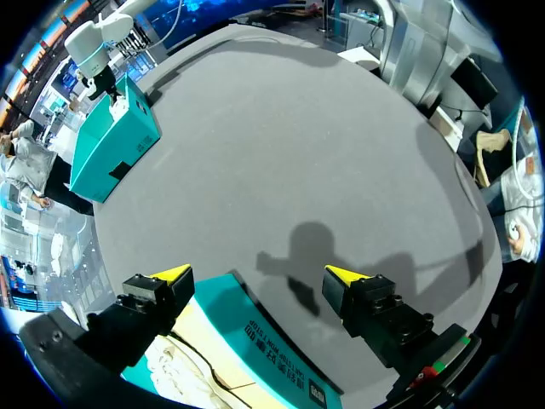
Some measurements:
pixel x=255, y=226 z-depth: 309mm
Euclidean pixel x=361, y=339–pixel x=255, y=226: 293mm
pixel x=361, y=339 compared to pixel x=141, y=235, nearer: Pixel x=361, y=339
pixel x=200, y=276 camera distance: 299mm
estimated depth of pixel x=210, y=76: 455mm
